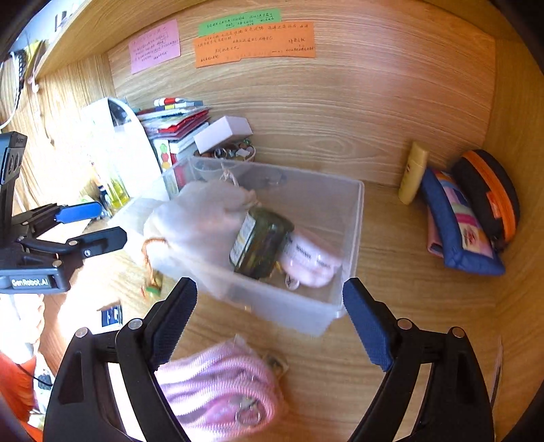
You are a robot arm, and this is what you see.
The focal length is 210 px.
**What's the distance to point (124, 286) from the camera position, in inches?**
~8.7 inches

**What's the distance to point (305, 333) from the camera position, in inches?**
~6.9 inches

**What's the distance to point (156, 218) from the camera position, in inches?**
~7.1 inches

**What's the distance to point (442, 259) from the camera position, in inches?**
~8.3 inches

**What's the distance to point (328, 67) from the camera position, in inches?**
~9.4 inches

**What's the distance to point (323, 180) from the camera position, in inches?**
~9.3 inches

